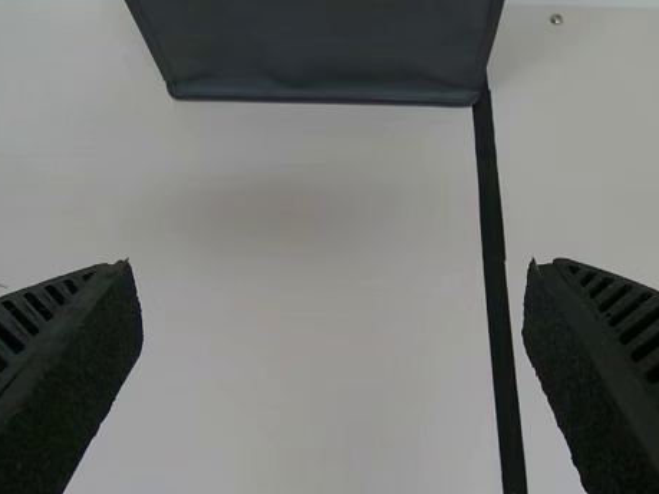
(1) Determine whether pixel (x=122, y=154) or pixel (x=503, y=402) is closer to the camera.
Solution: pixel (x=503, y=402)
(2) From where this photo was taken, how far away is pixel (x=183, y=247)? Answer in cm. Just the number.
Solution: 48.1
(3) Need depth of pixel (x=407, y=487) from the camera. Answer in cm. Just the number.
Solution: 39.7
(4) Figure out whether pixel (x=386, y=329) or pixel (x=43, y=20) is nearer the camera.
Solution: pixel (x=386, y=329)
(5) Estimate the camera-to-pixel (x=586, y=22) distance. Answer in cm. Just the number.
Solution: 57.1
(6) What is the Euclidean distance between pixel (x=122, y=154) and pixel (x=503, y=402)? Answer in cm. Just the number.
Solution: 39.0
